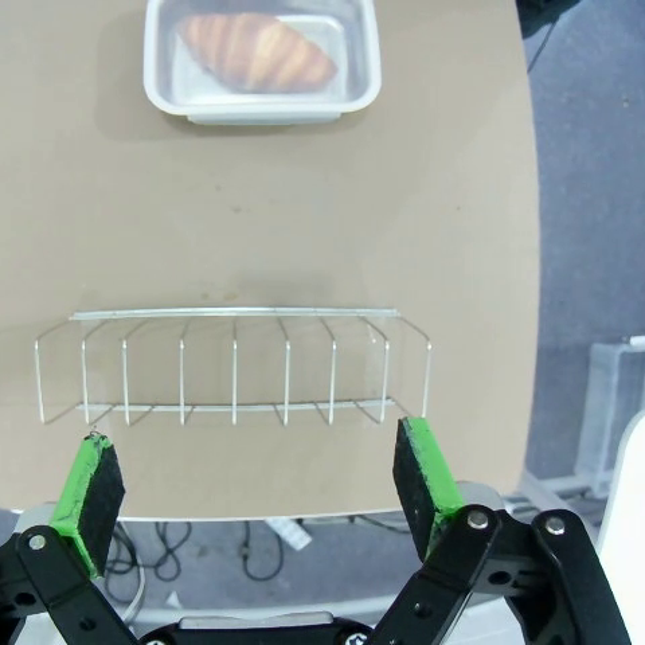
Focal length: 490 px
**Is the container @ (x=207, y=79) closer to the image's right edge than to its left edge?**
No.

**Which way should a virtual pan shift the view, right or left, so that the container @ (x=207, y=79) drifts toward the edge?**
Right.

